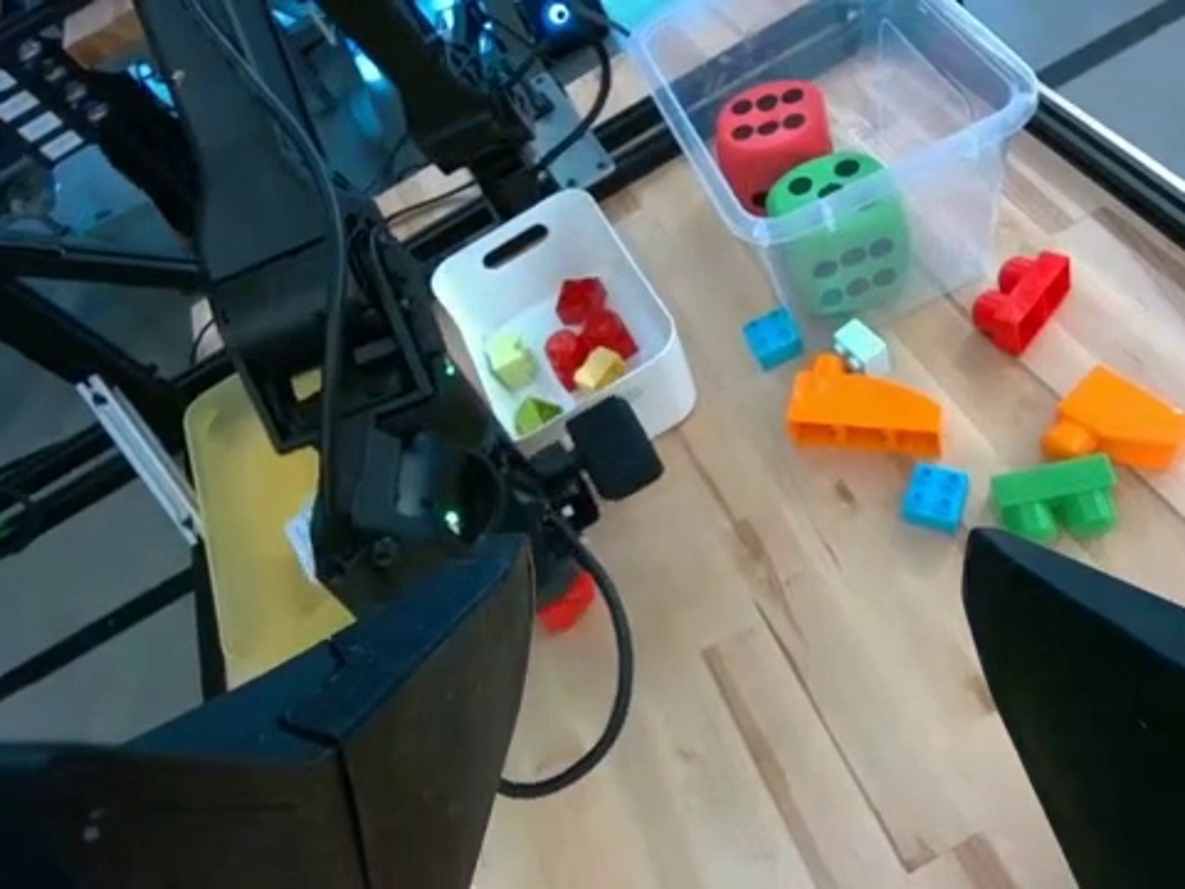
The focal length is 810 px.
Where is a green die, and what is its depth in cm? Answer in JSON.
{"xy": [845, 262], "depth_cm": 49.7}
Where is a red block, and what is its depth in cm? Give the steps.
Location: (1015, 309)
Opposite edges: (990, 340), (1054, 255)
Size in pixels = sqrt((1054 - 990)^2 + (340 - 255)^2) = 106 px
Physical size ≈ 6.7 cm
Depth = focal length * physical size / size in pixels = 810 * 6.7 / 106 = 51.2 cm
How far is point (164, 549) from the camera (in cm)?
185.6
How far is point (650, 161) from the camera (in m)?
0.717
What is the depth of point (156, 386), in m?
0.663
